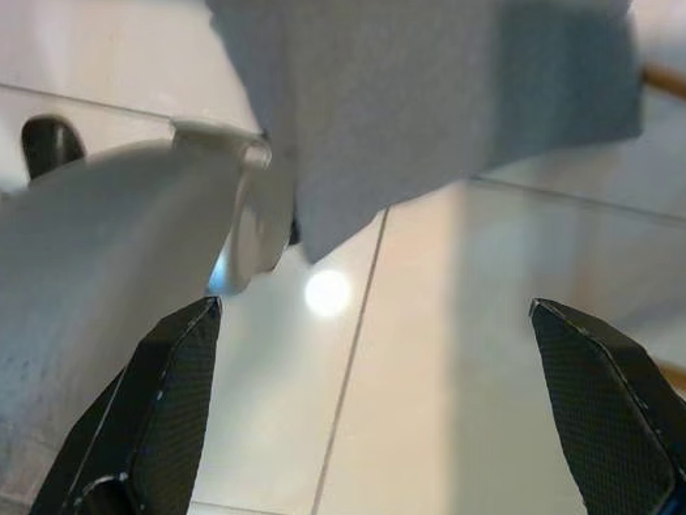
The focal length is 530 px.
- Give me the difference in range between the grey seat near (439, 83) and the spot at pixel (664, 469), the first being farther. Use cm. Leave out the unit.
= 51.6
- Checking: how far is the spot at pixel (177, 43) from my camera right now in cm? Leave out the unit.
= 58.3
- Depth of the spot at pixel (311, 337) from the viewer in cm? Leave out the unit.
= 69.4
- At what distance from the camera does the spot at pixel (644, 109) appear in cm? Leave out the unit.
= 62.5
- The spot at pixel (229, 47) — depth in cm? Leave out the unit.
= 58.2
- Checking: how far is the spot at pixel (424, 75) from my camera right now in cm? Leave out the unit.
= 57.6
- How far is the spot at pixel (510, 149) from where the picture was taken in cm? Leave out the unit.
= 62.2
